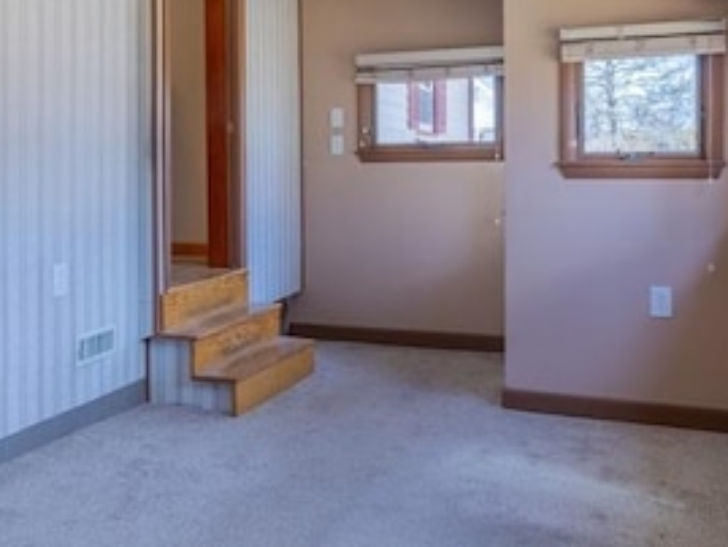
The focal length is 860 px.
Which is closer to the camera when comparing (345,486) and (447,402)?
(345,486)

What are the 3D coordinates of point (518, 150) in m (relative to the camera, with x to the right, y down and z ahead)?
(0.66, -0.55, 3.81)

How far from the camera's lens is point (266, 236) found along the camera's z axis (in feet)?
16.1

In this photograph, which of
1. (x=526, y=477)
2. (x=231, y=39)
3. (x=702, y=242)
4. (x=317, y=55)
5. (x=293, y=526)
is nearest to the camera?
(x=293, y=526)

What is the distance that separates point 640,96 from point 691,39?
1.00 feet

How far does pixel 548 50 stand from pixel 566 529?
6.60 ft

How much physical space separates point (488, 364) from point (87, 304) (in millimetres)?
2288

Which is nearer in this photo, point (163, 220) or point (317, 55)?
point (163, 220)

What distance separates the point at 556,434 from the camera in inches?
143

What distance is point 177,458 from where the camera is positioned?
3.18 metres

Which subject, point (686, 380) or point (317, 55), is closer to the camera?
point (686, 380)

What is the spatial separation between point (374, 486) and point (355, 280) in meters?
2.44

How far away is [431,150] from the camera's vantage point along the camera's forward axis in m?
5.05

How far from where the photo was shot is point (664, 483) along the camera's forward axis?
3094 millimetres

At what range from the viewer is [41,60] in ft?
10.1

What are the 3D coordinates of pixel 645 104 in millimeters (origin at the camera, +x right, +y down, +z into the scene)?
(1168, -723, 3722)

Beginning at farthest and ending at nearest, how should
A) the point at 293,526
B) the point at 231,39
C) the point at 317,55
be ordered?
1. the point at 317,55
2. the point at 231,39
3. the point at 293,526

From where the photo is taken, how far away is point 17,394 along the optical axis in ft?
10.1

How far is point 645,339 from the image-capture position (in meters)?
3.78

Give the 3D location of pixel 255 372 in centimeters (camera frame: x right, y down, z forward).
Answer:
(-50, 43, 391)

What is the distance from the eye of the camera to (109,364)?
3628 millimetres

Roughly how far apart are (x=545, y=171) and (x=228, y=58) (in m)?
1.74

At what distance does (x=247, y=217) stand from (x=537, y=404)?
69.5 inches
